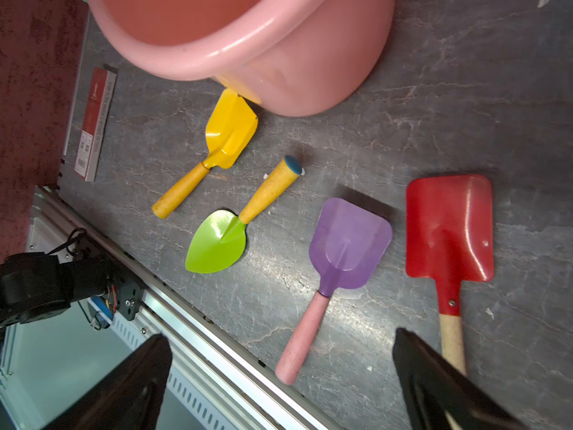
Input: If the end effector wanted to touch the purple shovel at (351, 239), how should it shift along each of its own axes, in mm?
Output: 76 right, 54 down, 157 forward
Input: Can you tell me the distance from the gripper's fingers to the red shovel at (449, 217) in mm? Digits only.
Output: 206
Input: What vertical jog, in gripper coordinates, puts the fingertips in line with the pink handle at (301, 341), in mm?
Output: 153 down
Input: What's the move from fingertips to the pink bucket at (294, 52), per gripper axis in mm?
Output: 8 right, 102 up, 112 forward
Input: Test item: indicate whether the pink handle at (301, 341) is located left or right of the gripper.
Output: right
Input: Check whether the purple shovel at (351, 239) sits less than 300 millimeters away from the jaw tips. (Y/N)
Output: Y
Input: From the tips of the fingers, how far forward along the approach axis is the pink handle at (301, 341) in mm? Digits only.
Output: 117
